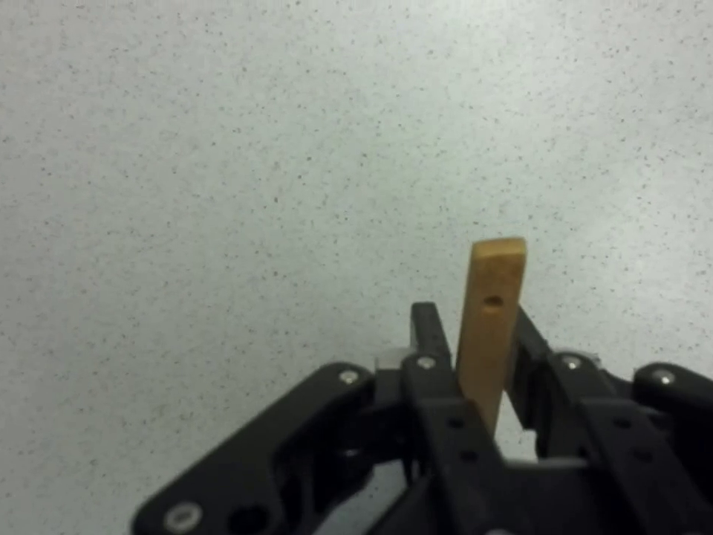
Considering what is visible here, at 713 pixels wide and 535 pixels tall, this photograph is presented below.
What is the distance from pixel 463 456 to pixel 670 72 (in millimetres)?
266

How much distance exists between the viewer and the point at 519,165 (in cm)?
28.2

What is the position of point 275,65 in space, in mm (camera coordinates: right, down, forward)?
(-42, -106, 287)

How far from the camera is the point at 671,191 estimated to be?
0.910ft

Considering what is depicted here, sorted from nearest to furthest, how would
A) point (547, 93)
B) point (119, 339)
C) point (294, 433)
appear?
1. point (294, 433)
2. point (547, 93)
3. point (119, 339)

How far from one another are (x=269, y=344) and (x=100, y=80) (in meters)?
0.168

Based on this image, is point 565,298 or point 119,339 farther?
point 119,339

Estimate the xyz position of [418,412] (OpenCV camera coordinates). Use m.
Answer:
(0.012, 0.027, 0.101)

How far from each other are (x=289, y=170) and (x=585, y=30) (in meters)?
0.167

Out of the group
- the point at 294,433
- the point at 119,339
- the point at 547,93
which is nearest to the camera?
the point at 294,433

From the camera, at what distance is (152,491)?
31.1 cm

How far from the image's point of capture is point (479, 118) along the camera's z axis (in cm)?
28.2

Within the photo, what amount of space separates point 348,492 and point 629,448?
0.193 ft

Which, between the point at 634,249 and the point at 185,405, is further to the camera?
the point at 185,405

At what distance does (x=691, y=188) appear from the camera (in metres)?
0.276

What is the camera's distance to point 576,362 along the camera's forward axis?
0.126 meters

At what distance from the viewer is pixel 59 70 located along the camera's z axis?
0.972ft

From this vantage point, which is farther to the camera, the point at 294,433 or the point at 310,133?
the point at 310,133

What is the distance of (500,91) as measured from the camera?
0.280 metres

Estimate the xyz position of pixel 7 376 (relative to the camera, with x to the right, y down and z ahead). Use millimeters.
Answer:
(-198, 62, 312)

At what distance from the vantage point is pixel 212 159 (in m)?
0.294

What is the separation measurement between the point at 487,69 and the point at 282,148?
0.114 metres

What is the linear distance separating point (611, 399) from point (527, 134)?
0.202 m
